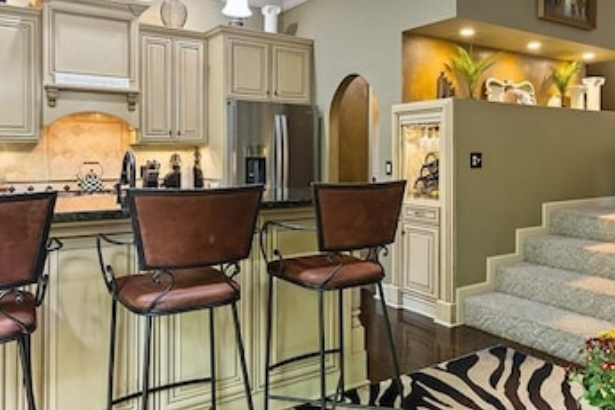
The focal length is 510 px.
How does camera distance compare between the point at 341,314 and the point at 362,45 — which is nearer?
the point at 341,314

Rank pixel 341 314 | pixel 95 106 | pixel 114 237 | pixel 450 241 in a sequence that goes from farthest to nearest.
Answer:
pixel 95 106, pixel 450 241, pixel 341 314, pixel 114 237

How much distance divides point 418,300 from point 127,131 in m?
3.21

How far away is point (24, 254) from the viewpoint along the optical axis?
5.04ft

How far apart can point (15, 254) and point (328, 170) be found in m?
4.12

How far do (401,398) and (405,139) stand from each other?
7.78 ft

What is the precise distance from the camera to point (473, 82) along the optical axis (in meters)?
4.46

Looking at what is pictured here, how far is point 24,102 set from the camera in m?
4.41

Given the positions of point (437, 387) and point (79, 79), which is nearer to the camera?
point (437, 387)

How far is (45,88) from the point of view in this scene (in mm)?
4446

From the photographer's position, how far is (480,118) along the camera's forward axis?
3965 mm

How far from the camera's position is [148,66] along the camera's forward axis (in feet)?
16.0

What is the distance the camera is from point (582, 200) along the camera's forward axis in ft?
15.5

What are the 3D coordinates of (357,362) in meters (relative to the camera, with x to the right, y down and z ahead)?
(0.28, 0.85, 2.87)

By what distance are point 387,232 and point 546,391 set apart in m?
1.39

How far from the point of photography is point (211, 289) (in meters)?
1.93

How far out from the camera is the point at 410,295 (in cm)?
434

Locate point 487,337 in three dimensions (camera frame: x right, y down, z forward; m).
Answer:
(1.29, 0.94, 3.67)

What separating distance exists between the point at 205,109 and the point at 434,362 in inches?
132

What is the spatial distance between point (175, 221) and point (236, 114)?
3.44 meters

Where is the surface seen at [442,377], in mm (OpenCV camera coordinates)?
(789, 979, 2998)

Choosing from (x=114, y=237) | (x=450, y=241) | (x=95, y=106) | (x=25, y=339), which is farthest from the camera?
(x=95, y=106)

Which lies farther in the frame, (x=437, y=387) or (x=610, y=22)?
(x=610, y=22)
